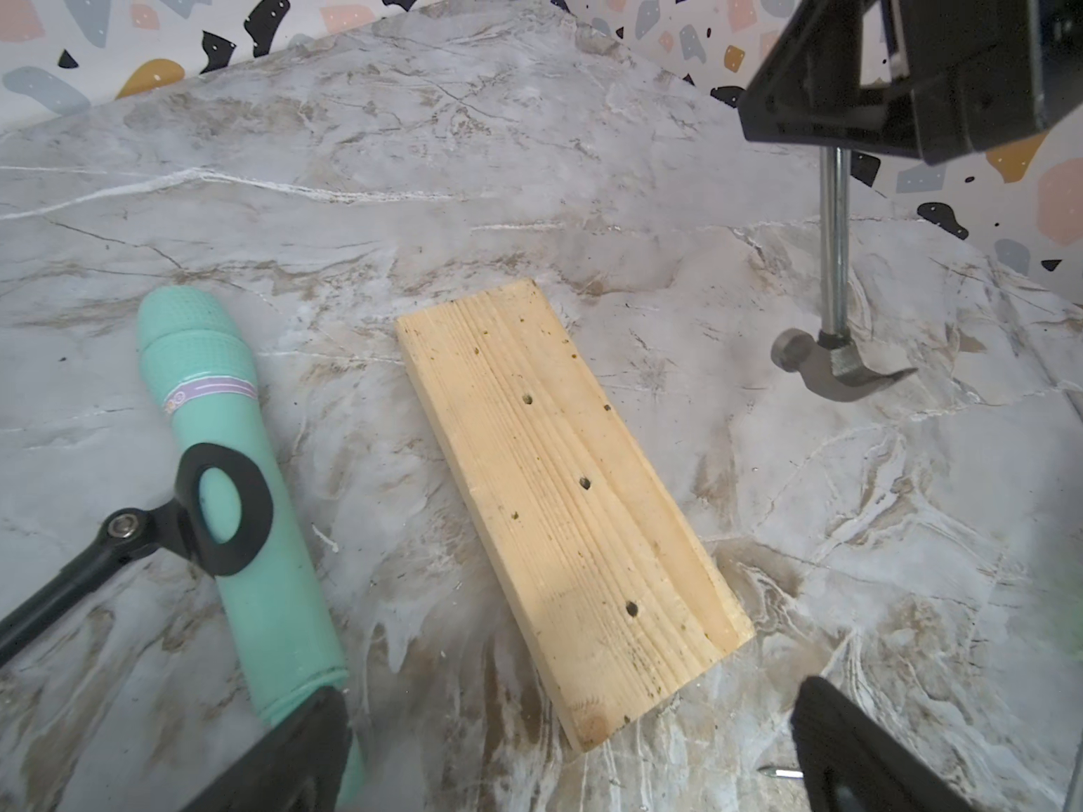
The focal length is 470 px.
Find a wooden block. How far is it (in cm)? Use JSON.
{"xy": [568, 503], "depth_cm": 19.9}
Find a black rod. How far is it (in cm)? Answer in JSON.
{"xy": [13, 619], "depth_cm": 16.4}
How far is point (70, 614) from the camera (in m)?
0.197
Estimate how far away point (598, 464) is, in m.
0.209
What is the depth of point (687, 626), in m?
0.181
